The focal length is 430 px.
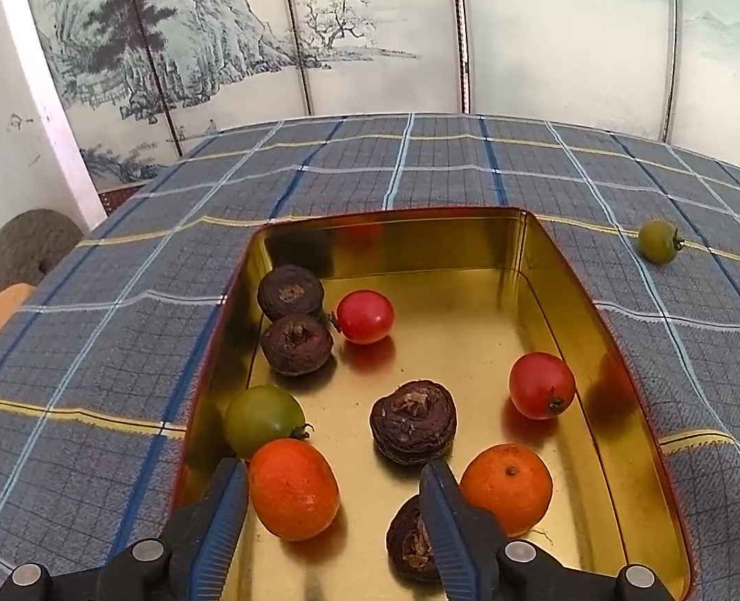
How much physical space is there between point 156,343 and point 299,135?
41.6cm

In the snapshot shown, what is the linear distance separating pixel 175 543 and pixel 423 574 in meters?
0.099

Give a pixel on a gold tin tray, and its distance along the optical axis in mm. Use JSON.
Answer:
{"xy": [571, 298], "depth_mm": 204}

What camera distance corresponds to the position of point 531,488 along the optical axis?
14.1 cm

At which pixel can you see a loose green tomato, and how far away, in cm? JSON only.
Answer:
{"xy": [658, 241], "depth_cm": 27.7}

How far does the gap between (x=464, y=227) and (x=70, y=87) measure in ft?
5.444

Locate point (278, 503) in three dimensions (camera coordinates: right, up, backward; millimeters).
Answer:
(-32, -72, -136)

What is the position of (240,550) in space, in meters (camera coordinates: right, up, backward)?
(-0.054, -0.106, -0.152)

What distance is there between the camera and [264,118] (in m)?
1.214

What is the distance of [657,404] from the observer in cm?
18.0

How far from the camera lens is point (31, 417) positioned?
21.6 centimetres

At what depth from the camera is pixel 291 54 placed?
1065mm

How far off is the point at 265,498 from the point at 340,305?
0.387ft

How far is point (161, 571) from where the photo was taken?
0.198 ft

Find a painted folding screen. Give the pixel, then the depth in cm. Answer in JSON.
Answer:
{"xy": [329, 13], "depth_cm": 93.2}

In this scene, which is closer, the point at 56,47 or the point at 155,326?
the point at 155,326

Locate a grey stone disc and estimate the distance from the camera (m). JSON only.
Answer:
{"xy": [29, 257], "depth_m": 1.169}

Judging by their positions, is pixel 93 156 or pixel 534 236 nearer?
pixel 534 236

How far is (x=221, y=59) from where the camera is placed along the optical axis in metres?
1.094

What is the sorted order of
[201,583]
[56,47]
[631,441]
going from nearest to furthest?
[201,583], [631,441], [56,47]

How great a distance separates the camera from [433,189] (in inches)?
15.63
